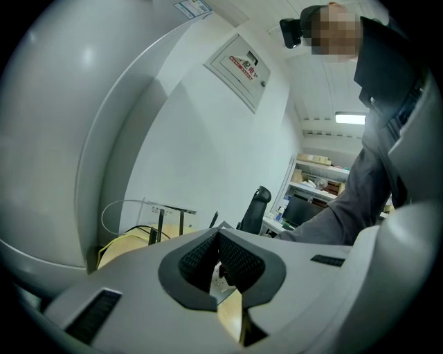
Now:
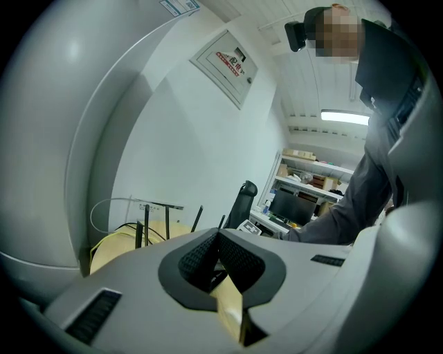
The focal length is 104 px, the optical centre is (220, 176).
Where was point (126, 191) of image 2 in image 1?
[139, 194]
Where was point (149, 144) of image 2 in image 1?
[164, 147]
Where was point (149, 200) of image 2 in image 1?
[162, 203]
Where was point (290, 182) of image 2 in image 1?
[304, 188]
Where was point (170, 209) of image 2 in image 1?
[184, 214]
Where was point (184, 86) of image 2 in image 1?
[199, 90]
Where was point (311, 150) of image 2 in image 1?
[326, 154]
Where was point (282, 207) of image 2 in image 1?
[295, 214]
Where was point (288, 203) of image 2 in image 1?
[301, 210]
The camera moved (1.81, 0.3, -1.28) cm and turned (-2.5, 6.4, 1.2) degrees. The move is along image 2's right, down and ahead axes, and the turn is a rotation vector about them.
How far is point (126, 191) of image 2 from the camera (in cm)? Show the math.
In image 1: (139, 194)
Lens distortion: too large to triangulate
Estimated depth ≈ 40.3 cm
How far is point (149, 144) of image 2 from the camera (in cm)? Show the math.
In image 1: (164, 147)
Lens distortion: too large to triangulate
Estimated depth ≈ 42.7 cm
